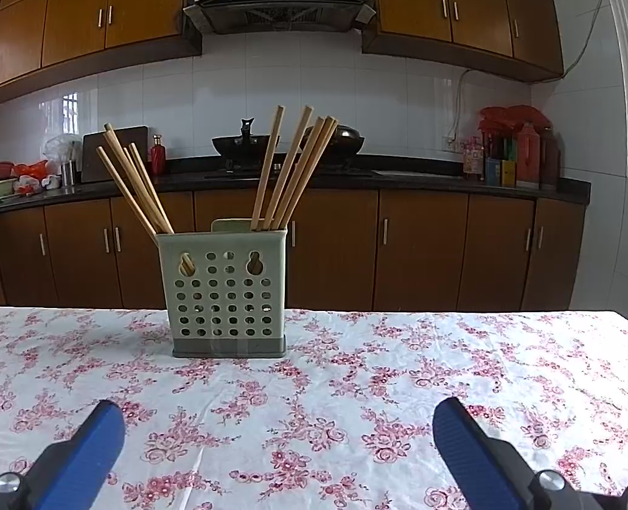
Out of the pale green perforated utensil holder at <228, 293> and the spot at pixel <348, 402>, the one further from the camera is the pale green perforated utensil holder at <228, 293>.
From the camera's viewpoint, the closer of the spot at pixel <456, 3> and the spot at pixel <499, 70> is the spot at pixel <456, 3>.
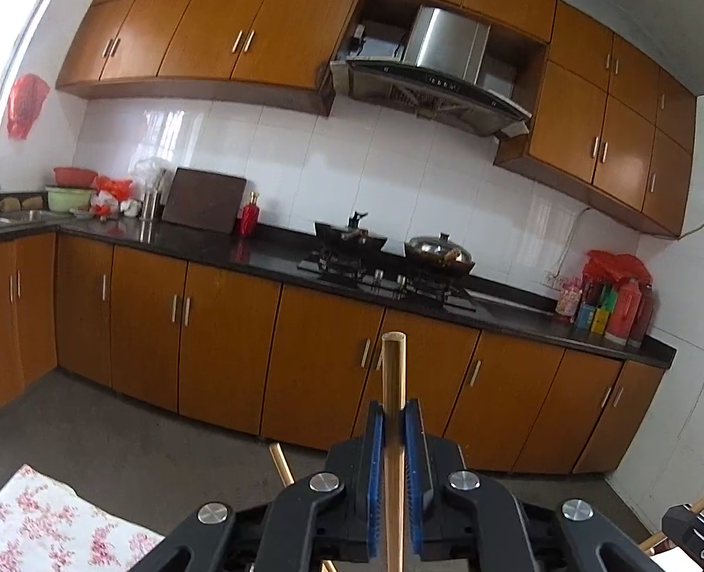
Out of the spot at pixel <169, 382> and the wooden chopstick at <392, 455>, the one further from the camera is the spot at pixel <169, 382>.
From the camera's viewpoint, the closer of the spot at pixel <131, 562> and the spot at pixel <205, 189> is the spot at pixel <131, 562>.
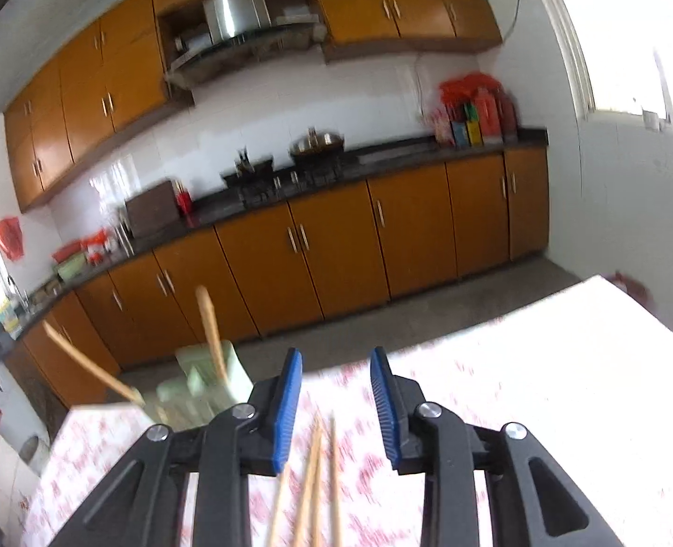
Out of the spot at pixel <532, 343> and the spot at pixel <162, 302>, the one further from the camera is the spot at pixel <162, 302>.
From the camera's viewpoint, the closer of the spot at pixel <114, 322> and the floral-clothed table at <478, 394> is the floral-clothed table at <478, 394>.
